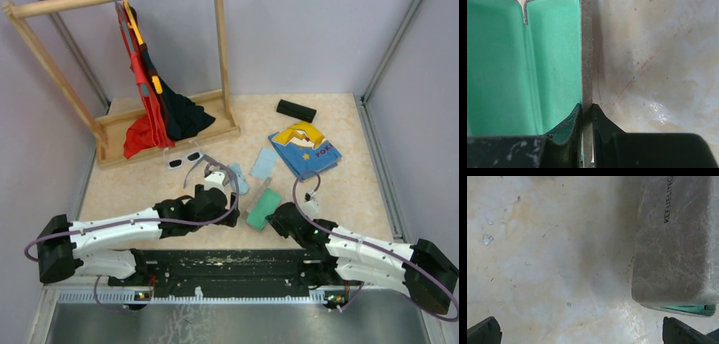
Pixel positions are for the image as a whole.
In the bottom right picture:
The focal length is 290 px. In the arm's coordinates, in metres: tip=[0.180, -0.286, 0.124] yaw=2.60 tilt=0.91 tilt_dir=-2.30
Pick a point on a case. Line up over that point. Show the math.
Case: pixel (682, 207)
Where the gripper would land: (554, 311)
Error right in the image ≈ 0.059 m
Error up in the image ≈ 0.066 m
Image right, in the arm's axes = (cos(yaw), sin(yaw)) = (cos(2.60), sin(2.60)) = (-0.857, 0.516)
Image up, in the arm's axes = (-sin(yaw), cos(yaw)) = (-0.516, -0.857)
Move = error right * image right + error up * image up = 0.059 * (-0.857, 0.516) + 0.066 * (-0.516, -0.857) = (-0.085, -0.026) m
New position = tip + move = (0.180, -0.286) + (-0.085, -0.026) = (0.095, -0.312) m
Distance to move = sqrt((-0.085)^2 + (-0.026)^2) = 0.089 m
Lined up to begin with (within 0.02 m)? 0.089 >= 0.02, so no
